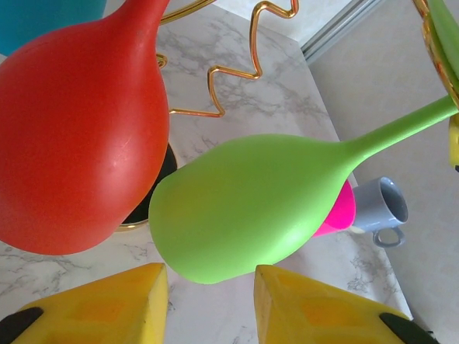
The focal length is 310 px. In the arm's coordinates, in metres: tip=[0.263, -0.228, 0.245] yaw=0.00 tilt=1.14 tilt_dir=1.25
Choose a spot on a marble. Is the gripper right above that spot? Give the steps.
Marble: at (211, 331)
Where the gripper would land: (58, 326)
Gap right in the image: about 0.163 m
Gap up in the image: about 0.006 m
Image right, in the arm's axes = (cos(yaw), sin(yaw)) = (cos(0.00), sin(0.00)) = (1.000, 0.000)
Image up, in the arm's axes = (-sin(yaw), cos(yaw)) = (0.000, 1.000)
Move = gap right * image right + gap up * image up = 0.163 * (1.000, 0.000) + 0.006 * (0.000, 1.000) = (0.163, 0.006) m
Target = tip + move = (0.263, -0.228) + (0.163, 0.006) = (0.426, -0.222) m
Distance to move = sqrt(0.163^2 + 0.006^2) = 0.163 m
Lined up (within 0.02 m)? 0.163 >= 0.02, so no
